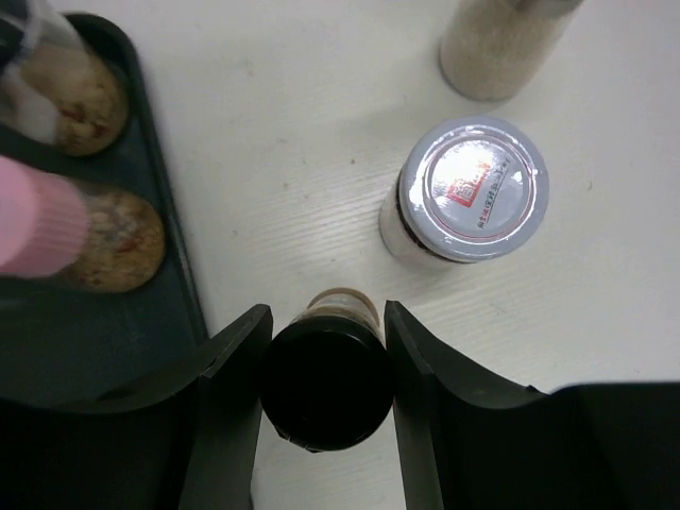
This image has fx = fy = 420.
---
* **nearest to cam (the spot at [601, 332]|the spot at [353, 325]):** the spot at [353, 325]
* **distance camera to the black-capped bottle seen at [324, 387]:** 11.8 cm
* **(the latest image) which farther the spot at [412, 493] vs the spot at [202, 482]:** the spot at [412, 493]
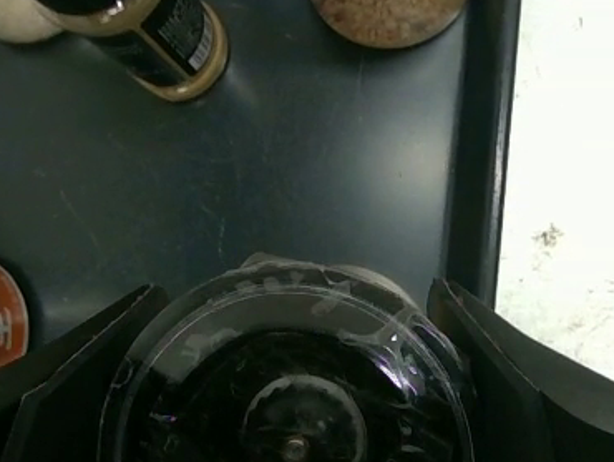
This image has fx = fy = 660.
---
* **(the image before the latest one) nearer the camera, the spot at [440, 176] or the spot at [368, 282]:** the spot at [440, 176]
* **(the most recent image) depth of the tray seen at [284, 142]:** 24.6 cm
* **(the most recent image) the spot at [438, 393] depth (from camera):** 9.2 cm
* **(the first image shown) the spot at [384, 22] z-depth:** 27.8 cm
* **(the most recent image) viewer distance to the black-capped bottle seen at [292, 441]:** 9.2 cm
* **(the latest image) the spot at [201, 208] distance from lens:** 24.8 cm
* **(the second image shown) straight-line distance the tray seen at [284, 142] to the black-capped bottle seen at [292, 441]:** 16.6 cm
